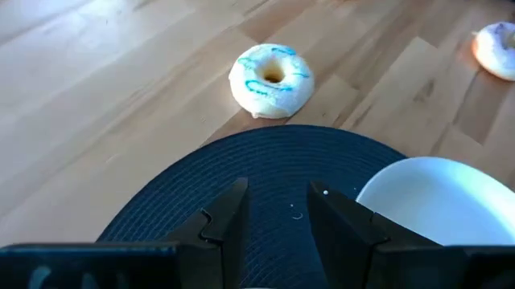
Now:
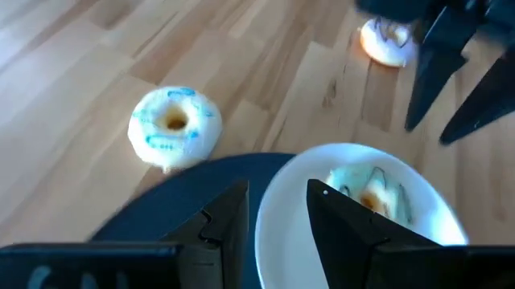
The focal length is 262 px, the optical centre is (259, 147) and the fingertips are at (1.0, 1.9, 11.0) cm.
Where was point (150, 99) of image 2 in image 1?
[255, 50]
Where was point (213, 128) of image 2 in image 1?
[306, 88]
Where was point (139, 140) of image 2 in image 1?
[239, 82]
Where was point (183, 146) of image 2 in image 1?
[277, 96]
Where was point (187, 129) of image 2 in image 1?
[282, 83]
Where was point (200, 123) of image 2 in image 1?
[295, 81]
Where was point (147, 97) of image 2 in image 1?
[253, 49]
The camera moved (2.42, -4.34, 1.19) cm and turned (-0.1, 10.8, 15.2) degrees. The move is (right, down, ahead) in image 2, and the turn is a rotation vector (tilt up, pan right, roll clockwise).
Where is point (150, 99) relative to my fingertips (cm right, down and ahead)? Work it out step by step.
In image 1: (255, 50)
Lens distortion: small
Without the rotation = (255, 50) rotated by (0.1, -10.8, -15.2) degrees = (179, 58)
Shift in y = 58 - 99 = -41 px
Pixels from centre = 58 - 147 = -89 px
Depth = (focal length * move down - pixels from centre * move ahead) / shift = (262 * (-4.34) - (-89) * 1.19) / (-41) = (-1137.08 - (-105.91)) / (-41) = -1031.17 / (-41) = 25.2 cm
Right of the camera: about -10.6 cm
Down from the camera: about -4.7 cm
From the fingertips = (right, down, depth) - fingertips = (-10.6, -4.7, 25.2) - (1.0, 1.9, 11.0) = (-11.6, -6.6, 14.2) cm
Is that point where the fingertips would close? no
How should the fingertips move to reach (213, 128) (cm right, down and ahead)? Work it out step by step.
In image 1: (306, 88)
Lens distortion: small
Without the rotation = (306, 88) rotated by (0.1, -10.8, -15.2) degrees = (240, 84)
Shift in y = 84 - 128 = -44 px
Pixels from centre = 84 - 147 = -63 px
Depth = (focal length * move down - pixels from centre * move ahead) / shift = (262 * (-4.34) - (-63) * 1.19) / (-44) = (-1137.08 - (-74.97)) / (-44) = -1062.11 / (-44) = 24.1 cm
Right of the camera = (x - centre x) * depth / focal length = (213 - 259) * 24.1 / 262 = -4.2 cm
Down from the camera = (y - centre y) * depth / focal length = (128 - 147) * 24.1 / 262 = -1.7 cm
From the fingertips = (right, down, depth) - fingertips = (-4.2, -1.7, 24.1) - (1.0, 1.9, 11.0) = (-5.2, -3.6, 13.1) cm
Is that point where the fingertips would close? no
